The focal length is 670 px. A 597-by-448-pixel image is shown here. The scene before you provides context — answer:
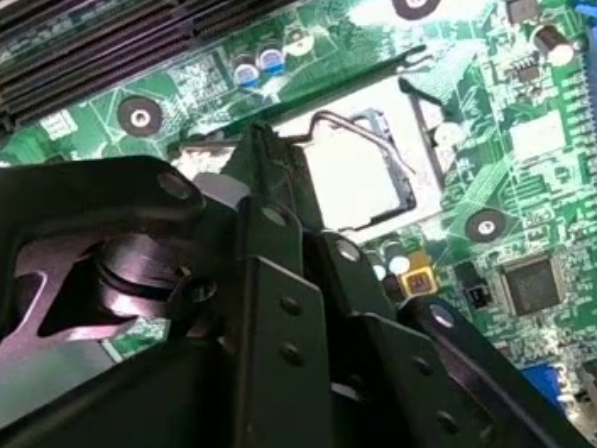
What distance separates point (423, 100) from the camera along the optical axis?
179 millimetres

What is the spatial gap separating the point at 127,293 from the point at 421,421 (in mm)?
51

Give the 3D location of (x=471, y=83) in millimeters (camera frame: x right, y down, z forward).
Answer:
(44, -37, 179)

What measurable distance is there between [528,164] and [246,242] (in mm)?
116

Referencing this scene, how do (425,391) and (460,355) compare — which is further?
(460,355)

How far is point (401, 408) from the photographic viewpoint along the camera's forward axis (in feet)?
0.286

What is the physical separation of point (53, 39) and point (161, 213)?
0.258ft

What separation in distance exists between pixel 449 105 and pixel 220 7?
67 millimetres

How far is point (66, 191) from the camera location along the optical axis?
0.095 metres

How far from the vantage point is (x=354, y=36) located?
6.61 inches

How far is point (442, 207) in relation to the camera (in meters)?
0.201

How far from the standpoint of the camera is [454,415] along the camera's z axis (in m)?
0.090

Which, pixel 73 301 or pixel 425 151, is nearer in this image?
pixel 73 301

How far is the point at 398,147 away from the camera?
0.600 feet

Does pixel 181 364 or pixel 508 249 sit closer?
pixel 181 364

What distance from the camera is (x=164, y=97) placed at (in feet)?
0.564

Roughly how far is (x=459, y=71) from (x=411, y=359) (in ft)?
0.332

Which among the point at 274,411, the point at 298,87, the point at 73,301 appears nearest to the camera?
the point at 274,411

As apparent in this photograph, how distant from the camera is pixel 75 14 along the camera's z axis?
155 mm

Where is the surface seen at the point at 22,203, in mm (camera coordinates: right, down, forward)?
(-37, -3, 87)

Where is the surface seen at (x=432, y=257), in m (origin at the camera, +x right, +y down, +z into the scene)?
(0.040, 0.010, 0.212)

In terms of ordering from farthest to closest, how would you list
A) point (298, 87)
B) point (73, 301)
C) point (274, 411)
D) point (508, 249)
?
point (508, 249) → point (298, 87) → point (73, 301) → point (274, 411)

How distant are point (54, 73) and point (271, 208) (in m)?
0.074
